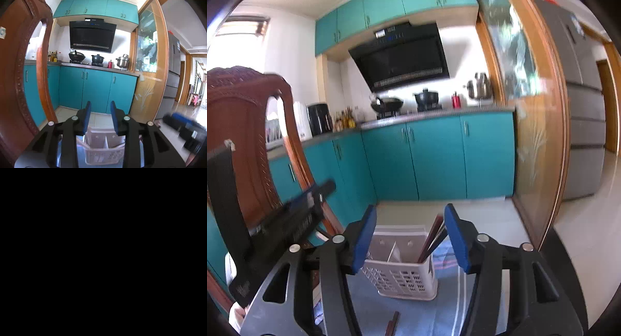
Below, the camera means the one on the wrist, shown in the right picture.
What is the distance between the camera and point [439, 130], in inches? 46.0in
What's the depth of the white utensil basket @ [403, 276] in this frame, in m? 0.225m
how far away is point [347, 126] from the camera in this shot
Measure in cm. 169.4cm
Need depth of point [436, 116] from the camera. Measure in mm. 1135mm
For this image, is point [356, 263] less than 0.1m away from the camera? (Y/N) Y
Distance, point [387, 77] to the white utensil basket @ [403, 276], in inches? 68.2in
